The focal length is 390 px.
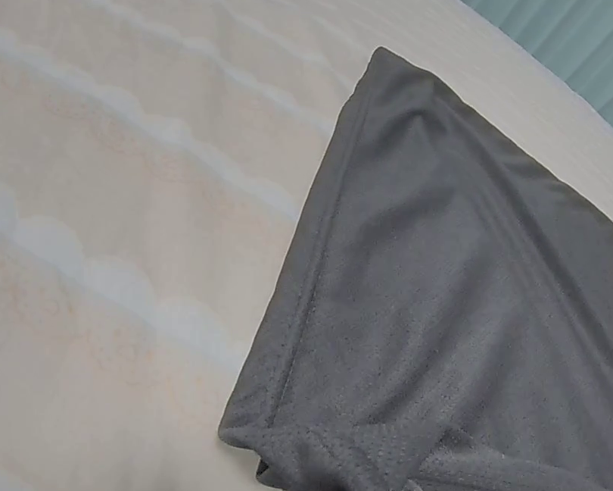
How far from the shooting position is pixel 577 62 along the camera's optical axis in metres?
1.297

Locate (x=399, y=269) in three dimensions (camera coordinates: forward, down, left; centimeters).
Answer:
(17.4, 1.1, -4.2)

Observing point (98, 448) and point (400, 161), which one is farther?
point (400, 161)

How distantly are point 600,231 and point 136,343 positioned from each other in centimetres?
42.2

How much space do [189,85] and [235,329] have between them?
141mm

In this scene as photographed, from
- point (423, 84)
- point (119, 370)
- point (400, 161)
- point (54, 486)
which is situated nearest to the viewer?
point (54, 486)

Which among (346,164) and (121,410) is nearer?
(121,410)

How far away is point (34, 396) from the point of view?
97 mm

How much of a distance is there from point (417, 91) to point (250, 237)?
21.2 cm

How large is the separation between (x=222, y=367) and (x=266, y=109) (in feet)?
0.497

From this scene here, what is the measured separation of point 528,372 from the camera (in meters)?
0.166

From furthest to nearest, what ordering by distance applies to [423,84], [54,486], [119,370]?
1. [423,84]
2. [119,370]
3. [54,486]

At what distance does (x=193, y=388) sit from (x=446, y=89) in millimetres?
323

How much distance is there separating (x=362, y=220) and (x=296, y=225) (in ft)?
0.105

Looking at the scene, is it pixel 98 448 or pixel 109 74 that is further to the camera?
pixel 109 74

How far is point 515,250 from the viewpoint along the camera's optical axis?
226 millimetres

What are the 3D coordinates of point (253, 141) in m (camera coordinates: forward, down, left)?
(0.200, -0.053, 0.028)

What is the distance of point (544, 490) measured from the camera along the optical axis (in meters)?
0.119

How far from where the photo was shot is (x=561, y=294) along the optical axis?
0.739 feet

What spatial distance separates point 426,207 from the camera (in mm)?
211

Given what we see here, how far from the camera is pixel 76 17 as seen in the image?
0.205m

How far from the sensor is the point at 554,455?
139 mm

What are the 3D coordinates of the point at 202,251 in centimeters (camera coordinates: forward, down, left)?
(14.8, 0.2, 3.9)
